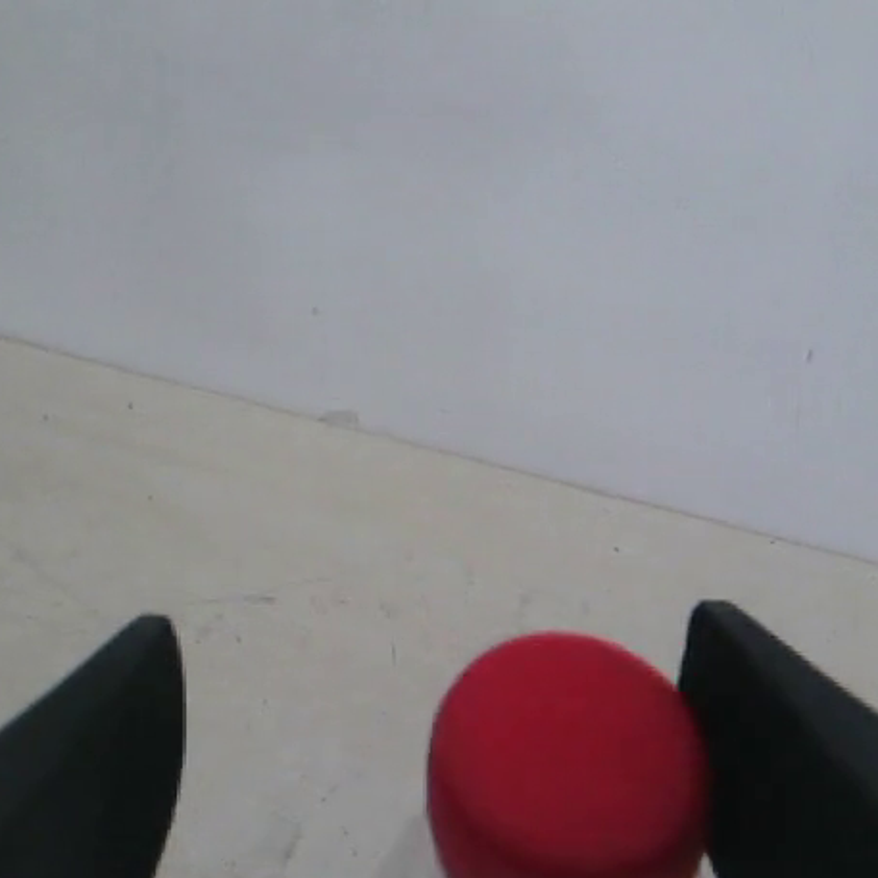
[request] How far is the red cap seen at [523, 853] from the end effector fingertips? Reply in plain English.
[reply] The distance from the fingertips to the red cap seen at [523, 853] is 30 millimetres.
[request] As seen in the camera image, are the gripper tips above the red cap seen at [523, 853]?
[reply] Yes.
